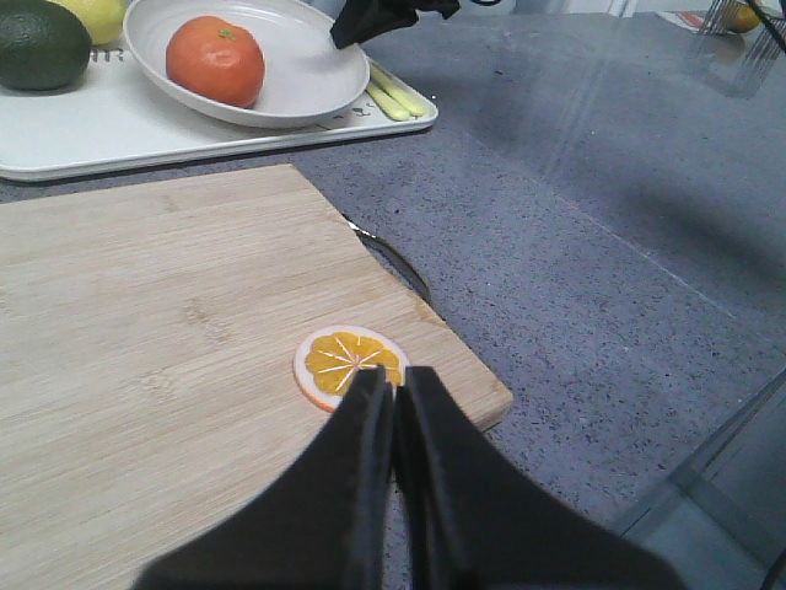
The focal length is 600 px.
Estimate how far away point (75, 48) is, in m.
0.452
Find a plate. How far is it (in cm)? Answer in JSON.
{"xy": [315, 79], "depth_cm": 57.8}
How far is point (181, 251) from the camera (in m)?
0.342
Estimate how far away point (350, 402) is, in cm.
10.7
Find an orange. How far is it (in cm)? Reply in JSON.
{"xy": [214, 55], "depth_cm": 45.7}
